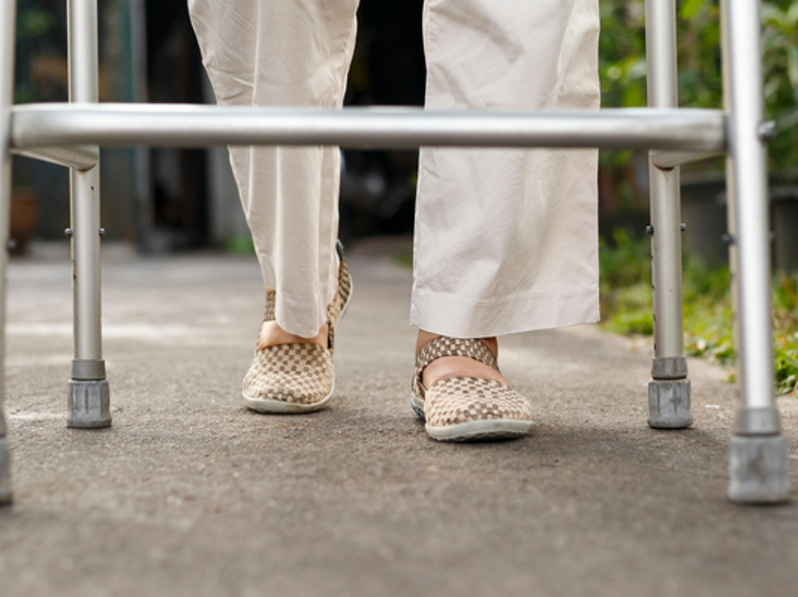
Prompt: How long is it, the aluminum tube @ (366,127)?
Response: 18.3 inches

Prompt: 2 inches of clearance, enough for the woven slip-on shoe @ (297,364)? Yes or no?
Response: no

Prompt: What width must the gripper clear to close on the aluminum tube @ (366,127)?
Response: 0.9 inches

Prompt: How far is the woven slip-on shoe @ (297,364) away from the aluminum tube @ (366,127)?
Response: 16.9 inches

